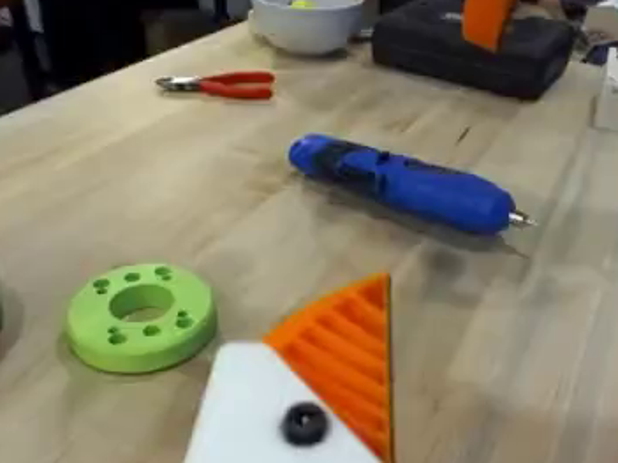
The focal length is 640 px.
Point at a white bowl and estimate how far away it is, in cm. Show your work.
Pixel: (305, 30)
Edge pixels: (252, 16), (360, 16)
Size in the image = 360 - 252 = 108 px
Physical size: about 13.7 cm
Distance = focal length * physical size / size in the image = 640 * 13.7 / 108 = 81.2 cm
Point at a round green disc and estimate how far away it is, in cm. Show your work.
Pixel: (139, 324)
Edge pixels: (67, 318), (215, 318)
Size in the image = 215 - 67 = 148 px
Physical size: about 8.6 cm
Distance = focal length * physical size / size in the image = 640 * 8.6 / 148 = 37.2 cm
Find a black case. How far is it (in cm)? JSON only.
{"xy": [421, 46], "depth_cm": 80.2}
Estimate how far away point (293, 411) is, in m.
0.134
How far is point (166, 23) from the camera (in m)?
2.298
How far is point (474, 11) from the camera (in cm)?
32.1
